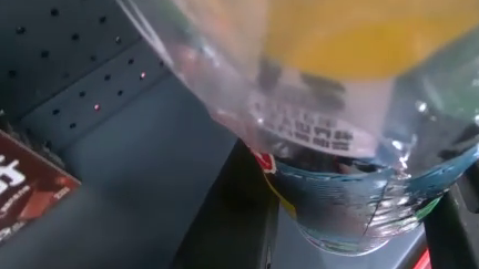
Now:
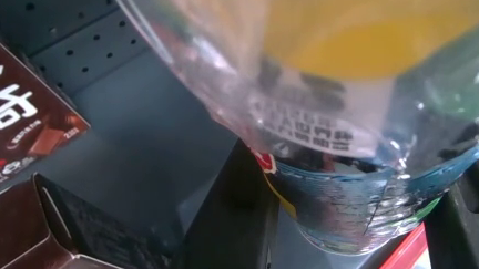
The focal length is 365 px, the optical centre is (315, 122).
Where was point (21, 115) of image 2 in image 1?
[8, 184]
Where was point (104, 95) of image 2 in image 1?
[93, 151]
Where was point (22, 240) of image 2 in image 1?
out of view
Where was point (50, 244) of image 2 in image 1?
out of view
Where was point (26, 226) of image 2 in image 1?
out of view
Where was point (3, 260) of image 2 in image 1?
out of view
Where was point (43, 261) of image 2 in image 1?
out of view
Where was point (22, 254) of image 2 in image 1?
out of view
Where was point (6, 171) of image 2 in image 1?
out of view
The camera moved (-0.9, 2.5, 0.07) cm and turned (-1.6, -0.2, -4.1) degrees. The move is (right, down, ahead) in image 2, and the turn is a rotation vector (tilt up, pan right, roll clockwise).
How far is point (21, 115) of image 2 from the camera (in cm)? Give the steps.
Match in image 1: (8, 184)
Lens distortion: small
Without the rotation = (8, 184) rotated by (1.6, 0.2, 4.1) degrees = (8, 152)
Parallax in y = 152 - 115 = 37 px
Pixels from centre = 152 - 122 = 30 px
Depth = (focal length × move down - pixels from centre × move ahead) / parallax = (365 × 2.5 - 30 × 0.07) / 37 = (912.5 - 2.1) / 37 = 910.4 / 37 = 24.6 cm
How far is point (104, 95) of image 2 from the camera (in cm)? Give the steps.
Match in image 1: (93, 151)
Lens distortion: small
Without the rotation = (93, 151) rotated by (1.6, 0.2, 4.1) degrees = (94, 125)
Parallax in y = 125 - 95 = 30 px
Pixels from centre = 125 - 122 = 3 px
Depth = (focal length × move down - pixels from centre × move ahead) / parallax = (365 × 2.5 - 3 × 0.07) / 30 = (912.5 - 0.21) / 30 = 912.29 / 30 = 30.4 cm
